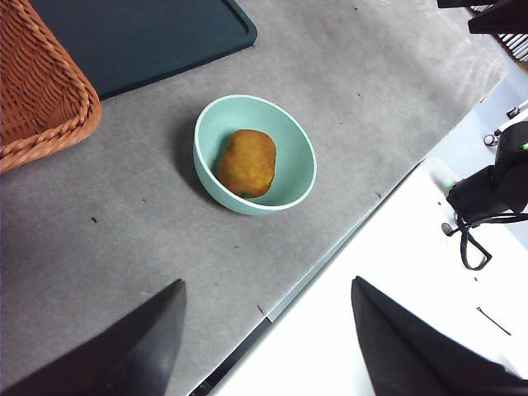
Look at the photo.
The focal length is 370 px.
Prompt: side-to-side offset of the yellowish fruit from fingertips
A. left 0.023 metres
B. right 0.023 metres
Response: A

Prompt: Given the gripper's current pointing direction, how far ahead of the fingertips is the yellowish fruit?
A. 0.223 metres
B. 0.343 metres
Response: A

